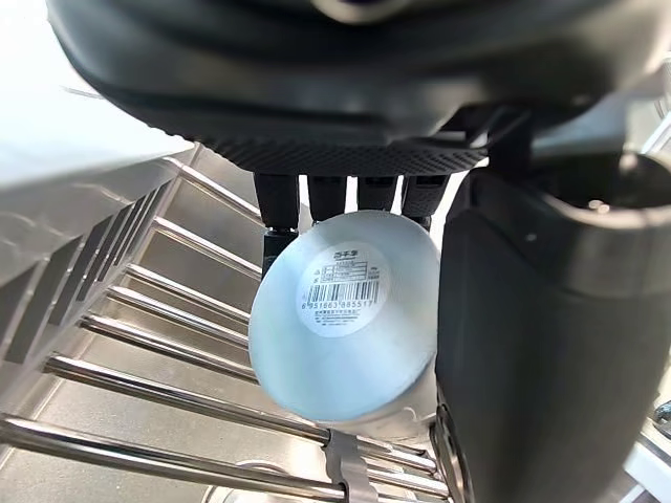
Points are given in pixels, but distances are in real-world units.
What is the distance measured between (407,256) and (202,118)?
59mm

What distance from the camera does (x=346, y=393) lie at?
0.249 feet

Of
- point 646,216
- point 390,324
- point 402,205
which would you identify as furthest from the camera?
point 402,205

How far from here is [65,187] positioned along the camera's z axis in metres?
0.071

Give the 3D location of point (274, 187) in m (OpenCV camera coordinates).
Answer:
(-0.030, -0.031, 0.124)

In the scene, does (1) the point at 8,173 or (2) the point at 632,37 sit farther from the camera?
(1) the point at 8,173

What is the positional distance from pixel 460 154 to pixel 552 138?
22 mm

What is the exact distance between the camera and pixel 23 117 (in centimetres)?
11.8

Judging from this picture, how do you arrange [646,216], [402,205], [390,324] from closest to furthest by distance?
1. [646,216]
2. [390,324]
3. [402,205]

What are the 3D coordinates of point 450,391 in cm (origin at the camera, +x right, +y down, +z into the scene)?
(2.0, 2.5, 6.2)

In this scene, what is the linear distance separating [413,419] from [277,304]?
2.10 inches

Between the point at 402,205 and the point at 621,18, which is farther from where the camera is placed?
the point at 402,205

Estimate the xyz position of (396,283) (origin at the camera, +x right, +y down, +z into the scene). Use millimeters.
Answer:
(13, 5, 85)

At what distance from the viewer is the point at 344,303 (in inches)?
3.47

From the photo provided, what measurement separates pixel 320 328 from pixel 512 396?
5.1 cm

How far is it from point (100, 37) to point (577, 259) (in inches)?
2.73

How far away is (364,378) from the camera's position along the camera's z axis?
7.5 centimetres

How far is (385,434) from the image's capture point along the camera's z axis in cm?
9.3

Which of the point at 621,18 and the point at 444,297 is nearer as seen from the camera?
the point at 621,18

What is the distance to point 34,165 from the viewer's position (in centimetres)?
8.6

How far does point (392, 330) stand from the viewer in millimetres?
78

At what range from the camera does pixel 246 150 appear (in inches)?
2.83

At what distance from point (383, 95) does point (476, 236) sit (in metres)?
0.027
